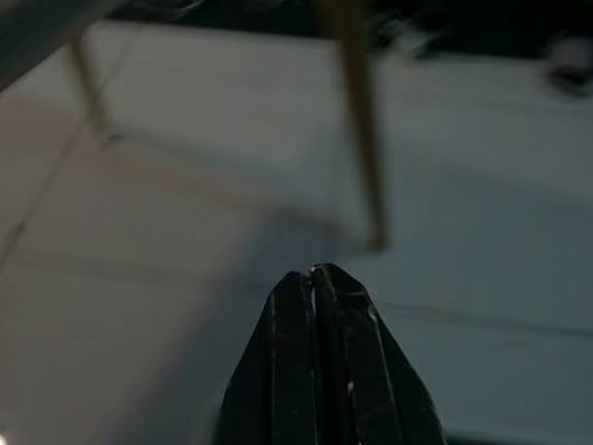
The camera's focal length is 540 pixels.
camera-to-point at (359, 287) distance:
0.091 m.
camera-to-point at (83, 341) distance:
0.827 m.
camera-to-point at (367, 263) distance:
0.919 m.
camera-to-point at (556, 277) distance:
0.917 m.
camera-to-point at (384, 425) distance:
0.068 m.
camera-to-point at (258, 232) distance:
0.952 m.
the point at (583, 370) camera range:
0.825 m.
Euclidean distance the point at (384, 425) to the point at (583, 370):
0.888 m.
